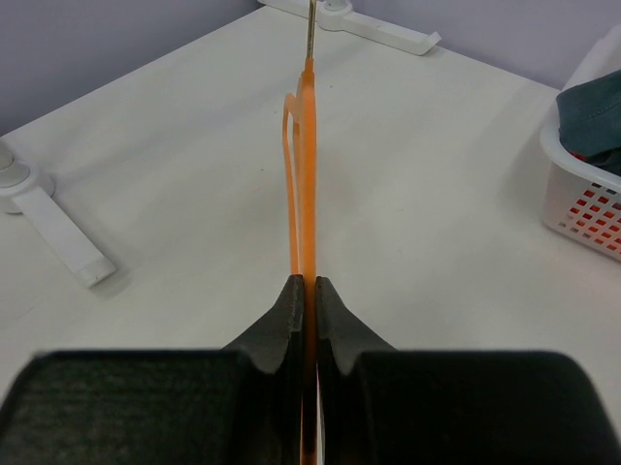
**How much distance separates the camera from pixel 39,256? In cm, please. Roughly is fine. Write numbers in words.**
Thirty-eight centimetres

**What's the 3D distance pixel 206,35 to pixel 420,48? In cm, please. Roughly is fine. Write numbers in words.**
Thirty-eight centimetres

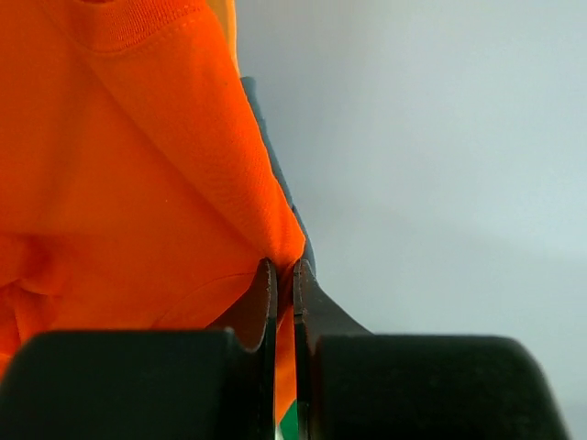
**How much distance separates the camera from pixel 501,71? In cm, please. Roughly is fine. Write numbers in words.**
Twenty-seven centimetres

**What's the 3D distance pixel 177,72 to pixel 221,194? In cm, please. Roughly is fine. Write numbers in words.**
Five centimetres

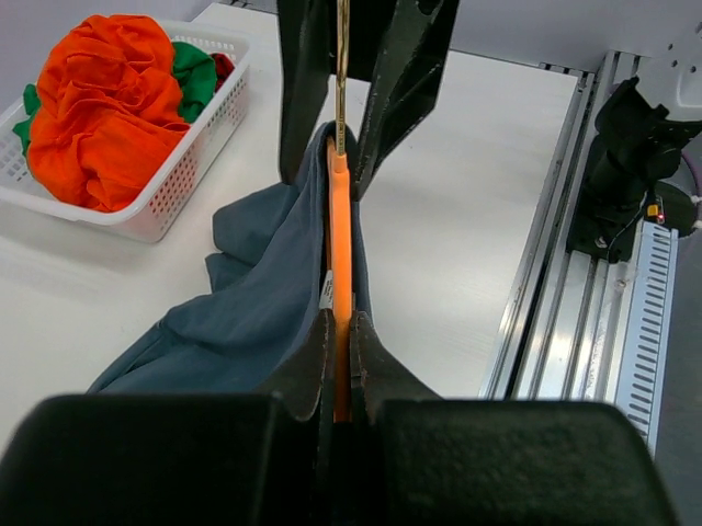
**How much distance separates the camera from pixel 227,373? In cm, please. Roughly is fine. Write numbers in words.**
Forty-four centimetres

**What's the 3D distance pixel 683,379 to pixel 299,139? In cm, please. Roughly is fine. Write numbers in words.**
Forty-six centimetres

